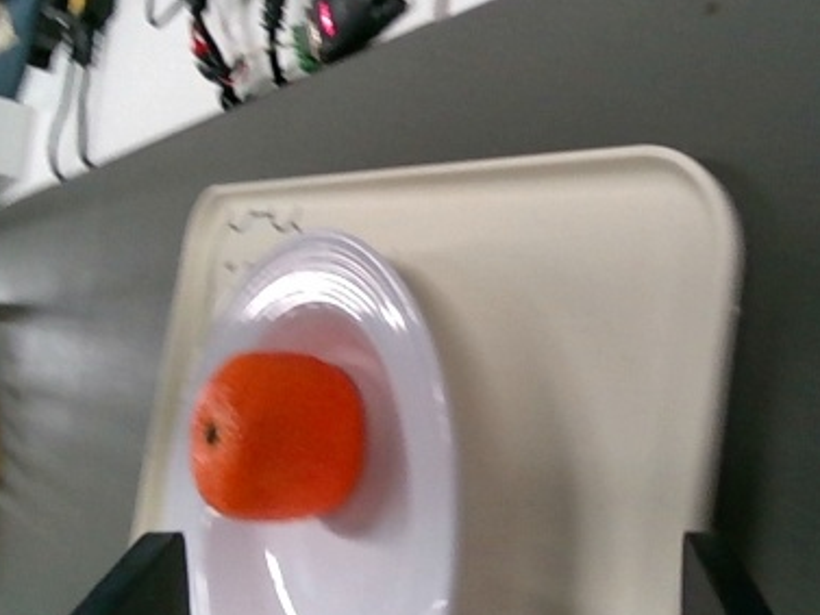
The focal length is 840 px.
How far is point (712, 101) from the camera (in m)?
0.246
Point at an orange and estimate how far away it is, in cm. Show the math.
Position in the image: (277, 418)
Edges: (190, 435), (364, 435)
Apparent size = 364 - 190 = 174 px
Actual size ≈ 6.8 cm
Depth = focal length * actual size / apparent size = 840 * 6.8 / 174 = 32.8 cm
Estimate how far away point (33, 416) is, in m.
0.755
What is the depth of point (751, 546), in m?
0.214
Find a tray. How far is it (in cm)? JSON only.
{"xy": [570, 277], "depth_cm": 27.4}
